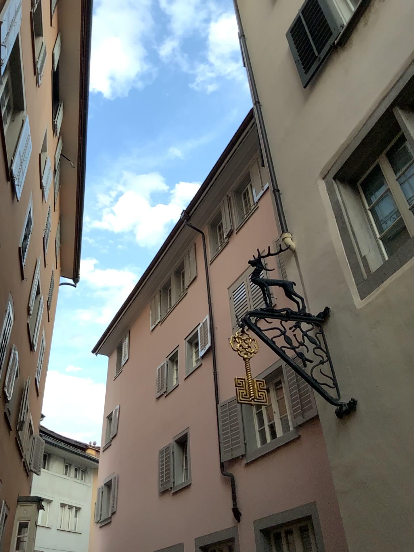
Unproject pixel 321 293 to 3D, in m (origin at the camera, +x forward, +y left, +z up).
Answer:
(4.54, -1.11, -0.18)

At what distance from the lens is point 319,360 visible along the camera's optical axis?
4.34 m

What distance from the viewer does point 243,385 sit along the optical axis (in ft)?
12.3

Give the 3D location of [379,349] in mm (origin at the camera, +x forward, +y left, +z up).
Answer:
(3594, -1334, -580)

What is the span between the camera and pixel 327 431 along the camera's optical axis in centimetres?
414

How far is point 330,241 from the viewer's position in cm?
444

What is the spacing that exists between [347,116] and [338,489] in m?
3.43

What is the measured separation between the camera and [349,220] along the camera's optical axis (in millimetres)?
4336

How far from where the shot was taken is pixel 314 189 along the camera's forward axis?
4.91 metres

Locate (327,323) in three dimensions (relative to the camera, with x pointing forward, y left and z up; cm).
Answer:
(430, -112, -45)

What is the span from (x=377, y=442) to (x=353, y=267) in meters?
1.47

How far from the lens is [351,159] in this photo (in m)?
4.45

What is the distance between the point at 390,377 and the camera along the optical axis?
3424 millimetres

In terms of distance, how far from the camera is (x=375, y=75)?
4191 millimetres
